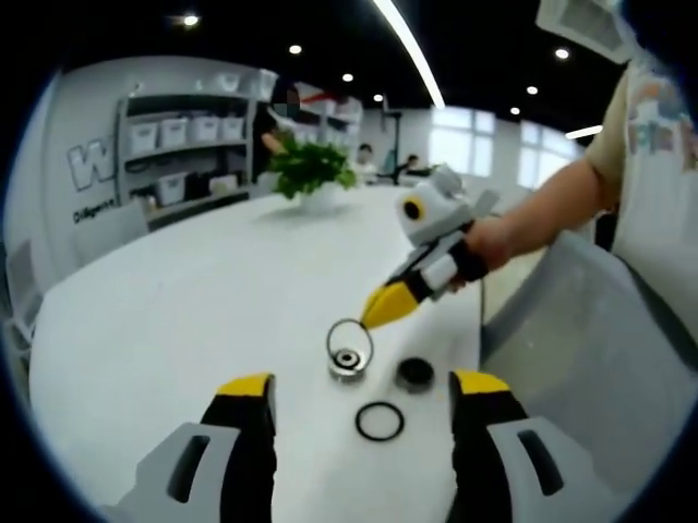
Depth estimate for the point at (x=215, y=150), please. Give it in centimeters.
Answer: About 211.6 centimeters from the camera.
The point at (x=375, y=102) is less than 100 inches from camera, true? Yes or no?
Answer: No.
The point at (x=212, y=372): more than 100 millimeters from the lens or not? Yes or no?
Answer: Yes.
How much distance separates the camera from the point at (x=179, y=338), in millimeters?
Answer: About 254 millimeters from the camera.
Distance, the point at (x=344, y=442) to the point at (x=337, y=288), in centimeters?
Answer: Close to 26.8 centimeters.
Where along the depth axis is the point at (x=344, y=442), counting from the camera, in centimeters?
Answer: About 16.4 centimeters from the camera.
